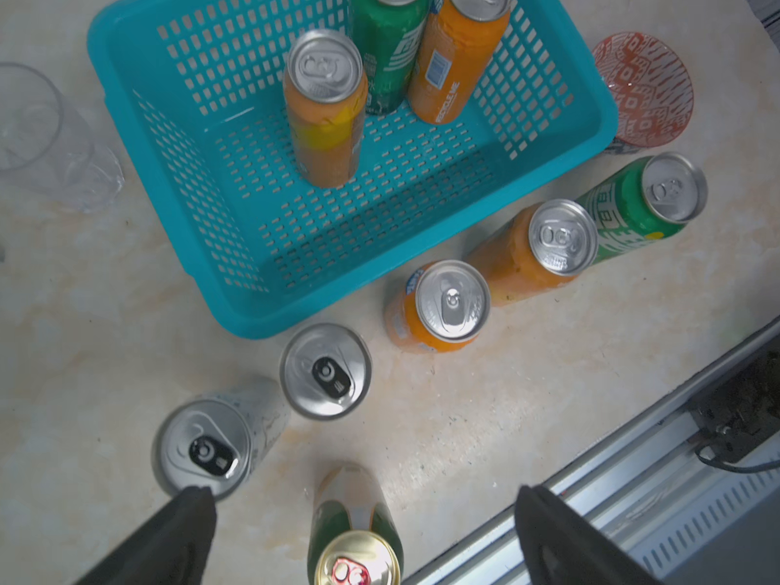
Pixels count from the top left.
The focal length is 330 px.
Q1. Sideways and up-down adjustment to point the claw at the orange can at x=466, y=27, in cm?
A1. Right 8.5 centimeters and up 15.3 centimeters.

Q2. relative position of the green can at x=648, y=200 wrt fingertips in gripper coords
Give it in cm.
A2. Right 22.0 centimeters, up 4.4 centimeters and forward 19.1 centimeters.

Q3. Is the turquoise basket at x=280, y=245 rightward of where the gripper currently is?
A3. No.

Q4. How far past the fingertips, in the pointing direction, is the turquoise basket at x=280, y=245, in cm?
A4. 25.8 centimeters.

Q5. how far forward must the claw go to be level with the orange can at x=466, y=27
Give it in cm.
A5. 25.0 centimeters.

